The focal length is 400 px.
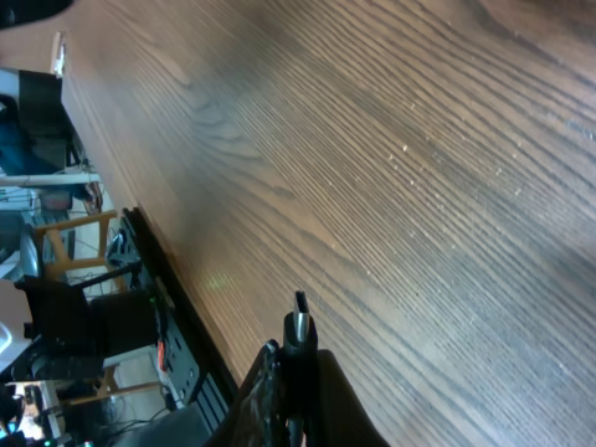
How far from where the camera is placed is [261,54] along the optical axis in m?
0.309

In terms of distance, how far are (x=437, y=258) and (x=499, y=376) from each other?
2.57 inches

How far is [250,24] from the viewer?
1.035ft

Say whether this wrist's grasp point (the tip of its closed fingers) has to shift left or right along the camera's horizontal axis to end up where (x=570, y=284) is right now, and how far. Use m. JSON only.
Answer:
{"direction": "right", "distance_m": 0.115}

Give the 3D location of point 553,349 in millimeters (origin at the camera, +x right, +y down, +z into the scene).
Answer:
(115, 57, 177)

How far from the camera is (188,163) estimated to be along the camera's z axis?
41.6cm

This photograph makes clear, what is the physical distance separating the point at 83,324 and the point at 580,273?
37.9cm

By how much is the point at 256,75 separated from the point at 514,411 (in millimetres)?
279

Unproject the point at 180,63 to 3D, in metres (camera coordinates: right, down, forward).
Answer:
(-0.117, -0.160, 0.405)

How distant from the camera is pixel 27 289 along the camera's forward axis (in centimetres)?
34.2

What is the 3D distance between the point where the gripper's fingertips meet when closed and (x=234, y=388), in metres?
0.326

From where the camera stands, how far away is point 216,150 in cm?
37.2

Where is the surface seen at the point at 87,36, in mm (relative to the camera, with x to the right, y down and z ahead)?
(-319, -283, 614)

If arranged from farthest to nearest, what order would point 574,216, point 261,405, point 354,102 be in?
1. point 354,102
2. point 574,216
3. point 261,405

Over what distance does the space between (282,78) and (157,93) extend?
0.724ft

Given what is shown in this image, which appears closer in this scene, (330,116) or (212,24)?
(330,116)

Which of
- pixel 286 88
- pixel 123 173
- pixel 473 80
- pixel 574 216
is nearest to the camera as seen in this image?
pixel 574 216

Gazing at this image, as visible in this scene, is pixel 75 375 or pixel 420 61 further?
pixel 75 375

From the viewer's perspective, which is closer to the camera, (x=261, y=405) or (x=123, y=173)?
(x=261, y=405)

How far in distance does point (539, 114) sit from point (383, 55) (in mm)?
93

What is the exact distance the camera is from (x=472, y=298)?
0.203 metres

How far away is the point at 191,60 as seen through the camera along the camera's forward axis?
387 mm

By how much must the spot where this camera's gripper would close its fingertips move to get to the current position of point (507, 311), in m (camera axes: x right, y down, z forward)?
(0.098, 0.008, 0.096)

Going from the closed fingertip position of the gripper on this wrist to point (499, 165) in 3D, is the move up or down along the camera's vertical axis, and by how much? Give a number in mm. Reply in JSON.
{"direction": "up", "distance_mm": 62}

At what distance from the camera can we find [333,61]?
25.6 centimetres

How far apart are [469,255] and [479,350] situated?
1.95 inches

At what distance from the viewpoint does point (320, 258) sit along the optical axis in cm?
28.4
